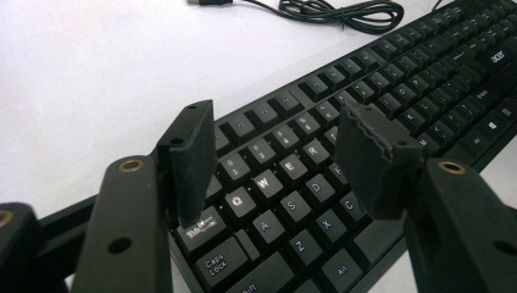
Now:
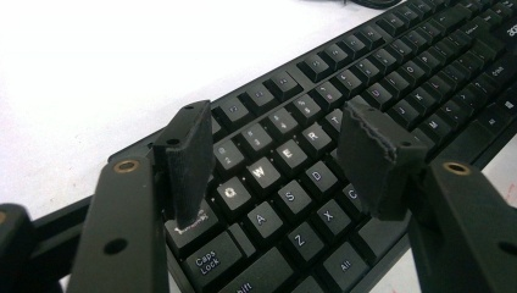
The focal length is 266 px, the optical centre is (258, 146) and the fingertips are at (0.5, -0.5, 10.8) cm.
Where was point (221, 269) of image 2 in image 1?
[228, 271]
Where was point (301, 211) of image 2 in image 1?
[302, 220]
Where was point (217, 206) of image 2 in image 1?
[225, 214]
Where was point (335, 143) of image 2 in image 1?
[333, 157]
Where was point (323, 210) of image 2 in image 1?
[322, 219]
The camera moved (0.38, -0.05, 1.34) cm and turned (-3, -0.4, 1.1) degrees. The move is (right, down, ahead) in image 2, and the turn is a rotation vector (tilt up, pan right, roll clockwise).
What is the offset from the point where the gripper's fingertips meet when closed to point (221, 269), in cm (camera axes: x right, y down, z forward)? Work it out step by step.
In image 1: (228, 271)
Lens distortion: small
Corrected for the turn = (228, 271) rotated by (3, 0.4, -1.1) degrees = (233, 255)
Parallax in y = 255 − 269 = -14 px
Pixels from centre = 255 − 146 = 109 px
Depth = (focal length × move down − pixels from centre × move ahead) ÷ parallax = (266 × (-0.05) − 109 × 1.34) ÷ (-14) = (-13.3 − 146.06) ÷ (-14) = -159.36 ÷ (-14) = 11.4 cm
Right of the camera = (x − centre x) × depth ÷ focal length = (221 − 258) × 11.4 ÷ 266 = -1.6 cm
Down from the camera = (y − centre y) × depth ÷ focal length = (269 − 146) × 11.4 ÷ 266 = 5.3 cm
From the fingertips = (right, down, depth) − fingertips = (-1.6, 5.3, 11.4) − (0.5, -0.5, 10.8) = (-2.1, 5.8, 0.6) cm
If I closed now, would that point be between the fingertips? no
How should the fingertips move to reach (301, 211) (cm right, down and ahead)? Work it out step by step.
In image 1: (302, 220)
Lens distortion: small
Corrected for the turn = (302, 220) rotated by (3, 0.4, -1.1) degrees = (305, 204)
Parallax in y = 204 − 211 = -7 px, too small to triangulate
Depth by eye ≈ 13.0 cm
Right of the camera = (x − centre x) × depth ÷ focal length = (301 − 258) × 13.0 ÷ 266 = 2.1 cm
Down from the camera = (y − centre y) × depth ÷ focal length = (211 − 146) × 13.0 ÷ 266 = 3.2 cm
From the fingertips = (right, down, depth) − fingertips = (2.1, 3.2, 13.0) − (0.5, -0.5, 10.8) = (1.6, 3.7, 2.2) cm
If I closed now, would that point be between the fingertips? no
